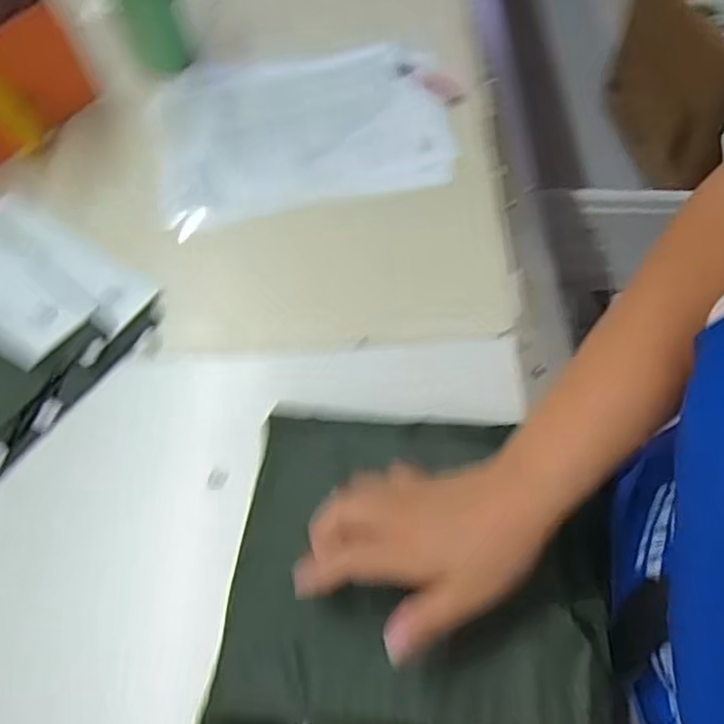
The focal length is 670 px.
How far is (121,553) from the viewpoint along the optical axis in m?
0.574

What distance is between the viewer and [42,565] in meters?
0.554

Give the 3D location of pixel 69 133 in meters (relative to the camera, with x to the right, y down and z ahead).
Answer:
(-0.308, -0.243, 0.746)

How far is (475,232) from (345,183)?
14.6 cm

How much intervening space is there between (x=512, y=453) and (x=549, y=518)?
0.044 meters

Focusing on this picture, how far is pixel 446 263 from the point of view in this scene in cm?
61.9

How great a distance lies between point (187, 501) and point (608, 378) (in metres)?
0.382

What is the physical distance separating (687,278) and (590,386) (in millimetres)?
76

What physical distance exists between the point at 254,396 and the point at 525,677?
1.035 feet

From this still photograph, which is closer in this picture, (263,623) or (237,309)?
(263,623)

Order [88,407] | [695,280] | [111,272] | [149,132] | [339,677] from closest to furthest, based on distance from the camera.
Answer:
[695,280]
[339,677]
[88,407]
[111,272]
[149,132]

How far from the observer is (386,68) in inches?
31.04

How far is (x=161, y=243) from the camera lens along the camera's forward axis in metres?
0.652

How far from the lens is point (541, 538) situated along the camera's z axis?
0.356 m

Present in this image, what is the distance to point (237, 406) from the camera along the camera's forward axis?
58.7 centimetres

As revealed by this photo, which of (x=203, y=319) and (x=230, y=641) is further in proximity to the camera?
(x=203, y=319)

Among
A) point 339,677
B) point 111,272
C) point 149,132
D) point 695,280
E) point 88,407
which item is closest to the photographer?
point 695,280

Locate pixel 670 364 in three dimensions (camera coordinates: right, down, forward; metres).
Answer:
(0.163, 0.001, 0.345)

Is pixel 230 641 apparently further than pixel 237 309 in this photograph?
No

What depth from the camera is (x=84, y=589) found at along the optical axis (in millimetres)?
561

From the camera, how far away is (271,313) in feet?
1.955

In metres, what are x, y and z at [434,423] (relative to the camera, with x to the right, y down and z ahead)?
(0.055, 0.046, 0.500)

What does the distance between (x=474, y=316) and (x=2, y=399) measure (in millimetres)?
395
